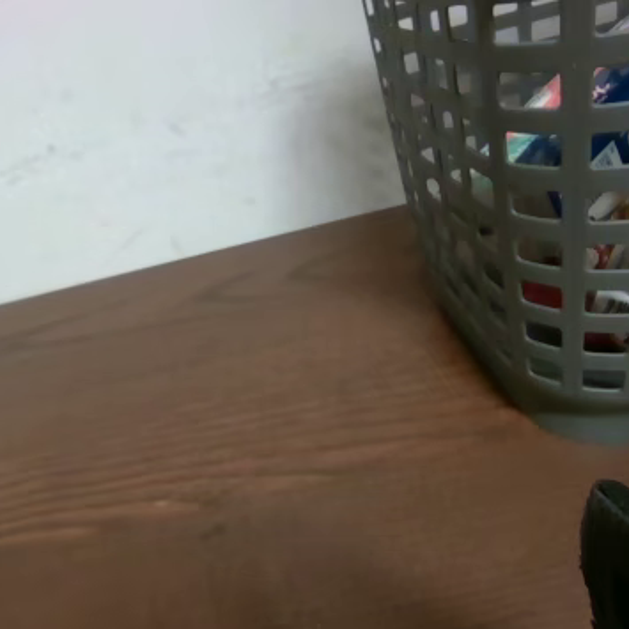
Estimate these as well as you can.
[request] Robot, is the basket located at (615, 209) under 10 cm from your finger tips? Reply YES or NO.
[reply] NO.
